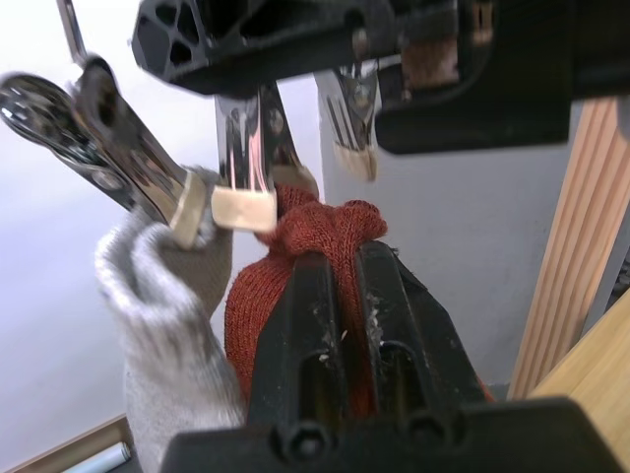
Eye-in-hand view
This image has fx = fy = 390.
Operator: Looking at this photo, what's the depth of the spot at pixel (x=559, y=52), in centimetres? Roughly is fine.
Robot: 6 cm
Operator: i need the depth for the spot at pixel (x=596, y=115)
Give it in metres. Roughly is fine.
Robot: 0.28 m
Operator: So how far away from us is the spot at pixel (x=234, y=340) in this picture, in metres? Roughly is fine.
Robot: 0.10 m
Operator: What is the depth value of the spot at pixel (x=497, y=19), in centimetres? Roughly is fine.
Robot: 6 cm
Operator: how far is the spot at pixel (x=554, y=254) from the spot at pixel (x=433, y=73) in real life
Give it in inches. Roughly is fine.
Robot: 13 in
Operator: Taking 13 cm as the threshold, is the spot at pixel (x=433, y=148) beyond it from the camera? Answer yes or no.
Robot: No
